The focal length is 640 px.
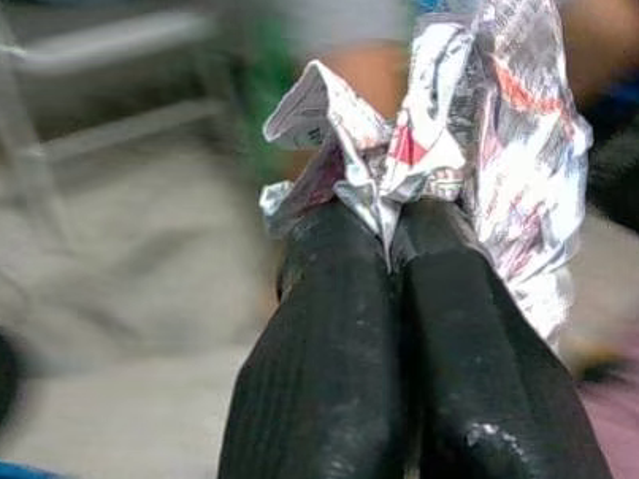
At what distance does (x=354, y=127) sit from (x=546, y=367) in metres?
0.046

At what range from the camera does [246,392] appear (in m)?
0.064

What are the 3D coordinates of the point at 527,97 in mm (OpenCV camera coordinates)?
(41, -28, 123)

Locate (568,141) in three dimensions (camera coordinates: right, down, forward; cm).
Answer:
(5.2, -2.0, 13.2)

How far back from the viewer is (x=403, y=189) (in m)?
0.087

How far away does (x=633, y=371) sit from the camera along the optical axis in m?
0.475

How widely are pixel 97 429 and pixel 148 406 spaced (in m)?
0.073

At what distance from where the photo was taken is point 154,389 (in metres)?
0.975

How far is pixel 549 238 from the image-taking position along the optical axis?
129 mm

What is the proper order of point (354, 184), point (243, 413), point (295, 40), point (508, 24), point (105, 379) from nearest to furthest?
point (243, 413)
point (354, 184)
point (508, 24)
point (295, 40)
point (105, 379)

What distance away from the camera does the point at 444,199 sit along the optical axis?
8.8cm

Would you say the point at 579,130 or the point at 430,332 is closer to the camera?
the point at 430,332

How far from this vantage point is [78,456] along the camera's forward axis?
2.986ft

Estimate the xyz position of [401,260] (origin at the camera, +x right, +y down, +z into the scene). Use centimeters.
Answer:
(1.0, 0.2, 7.5)

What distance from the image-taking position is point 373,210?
83 millimetres

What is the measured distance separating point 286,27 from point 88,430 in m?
0.619

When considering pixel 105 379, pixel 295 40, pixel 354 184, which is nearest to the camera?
pixel 354 184

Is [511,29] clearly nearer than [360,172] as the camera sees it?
No

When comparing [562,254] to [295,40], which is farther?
[295,40]

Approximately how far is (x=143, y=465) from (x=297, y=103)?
0.887 meters

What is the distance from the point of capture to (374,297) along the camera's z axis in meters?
0.067

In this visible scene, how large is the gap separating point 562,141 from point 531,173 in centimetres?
1.3
